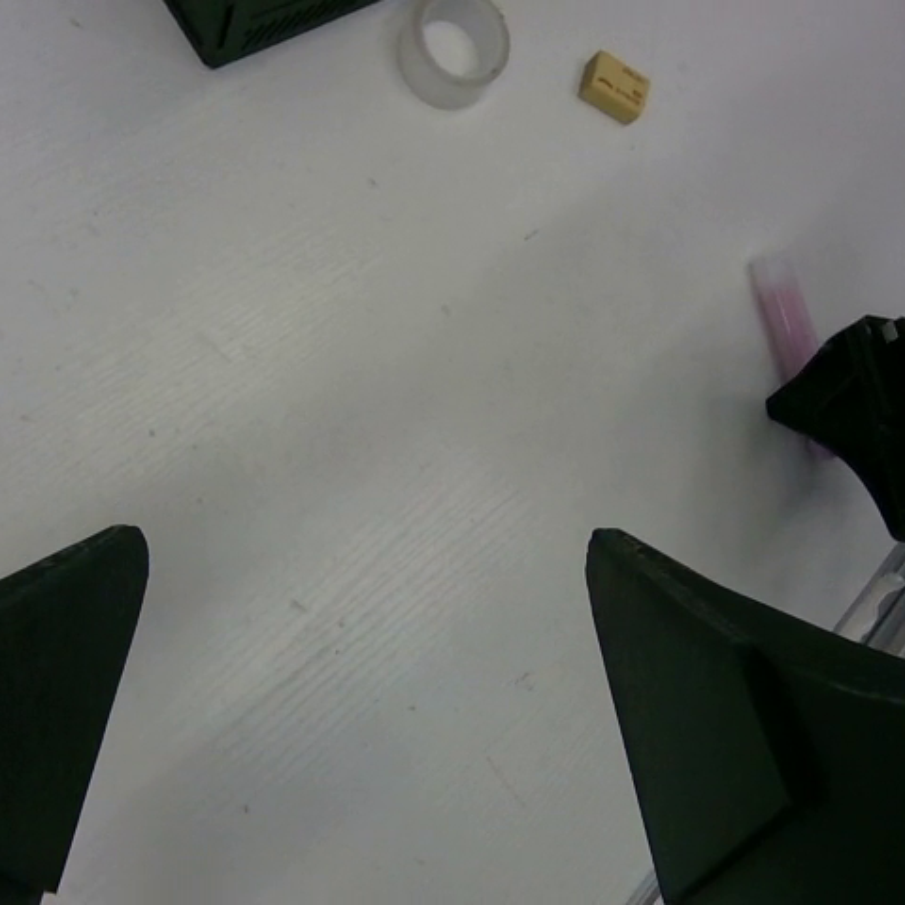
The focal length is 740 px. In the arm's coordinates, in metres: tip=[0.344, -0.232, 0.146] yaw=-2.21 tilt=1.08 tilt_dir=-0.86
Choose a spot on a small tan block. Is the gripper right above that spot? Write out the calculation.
Small tan block: at (613, 85)
Going straight down, the gripper lands at: (238, 557)
Gap right in the image ≈ 0.174 m
Gap up in the image ≈ 0.232 m
Image right, in the arm's axes = (cos(yaw), sin(yaw)) = (cos(-2.21), sin(-2.21)) = (-0.597, -0.803)
Image up, in the arm's axes = (-sin(yaw), cos(yaw)) = (0.803, -0.597)
Move = gap right × image right + gap up × image up = 0.174 × (-0.597, -0.803) + 0.232 × (0.803, -0.597) = (0.082, -0.278) m
Target = tip + move = (0.344, -0.232) + (0.082, -0.278) = (0.426, -0.510) m
Distance to move = √(0.082² + (-0.278)²) = 0.290 m
Lined up (within 0.02 m)? 0.290 ≥ 0.02, so no
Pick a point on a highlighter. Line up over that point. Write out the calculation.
Highlighter: at (781, 319)
Going straight down, the gripper lands at: (238, 557)
Gap right in the image ≈ 0.292 m
Gap up in the image ≈ 0.131 m
Image right, in the arm's axes = (cos(yaw), sin(yaw)) = (cos(-2.21), sin(-2.21)) = (-0.597, -0.803)
Image up, in the arm's axes = (-sin(yaw), cos(yaw)) = (0.803, -0.597)
Move = gap right × image right + gap up × image up = 0.292 × (-0.597, -0.803) + 0.131 × (0.803, -0.597) = (-0.069, -0.313) m
Target = tip + move = (0.344, -0.232) + (-0.069, -0.313) = (0.275, -0.545) m
Distance to move = √((-0.069)² + (-0.313)²) = 0.321 m
Lined up to begin with (within 0.02 m)? 0.321 ≥ 0.02, so no
